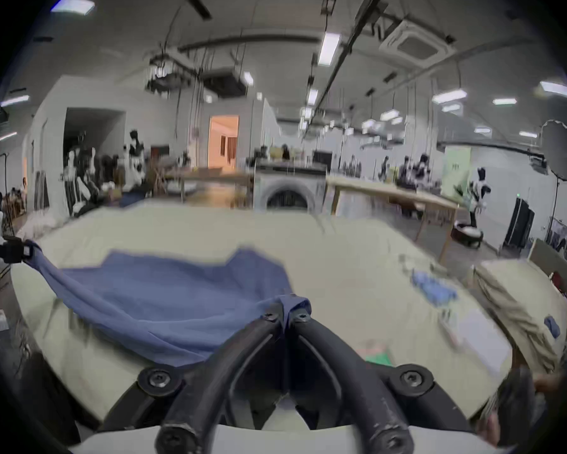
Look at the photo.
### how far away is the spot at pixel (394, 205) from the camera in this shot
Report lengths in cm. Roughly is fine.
450 centimeters

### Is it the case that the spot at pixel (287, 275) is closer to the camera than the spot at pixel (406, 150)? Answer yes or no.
yes

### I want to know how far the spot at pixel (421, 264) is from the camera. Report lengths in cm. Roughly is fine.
57 centimeters

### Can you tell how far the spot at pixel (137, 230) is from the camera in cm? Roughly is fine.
63 centimeters

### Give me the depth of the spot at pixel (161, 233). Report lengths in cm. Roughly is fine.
64 centimeters

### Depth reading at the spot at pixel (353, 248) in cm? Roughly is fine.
67 centimeters

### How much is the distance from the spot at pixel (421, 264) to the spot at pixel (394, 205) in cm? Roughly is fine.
481 centimeters

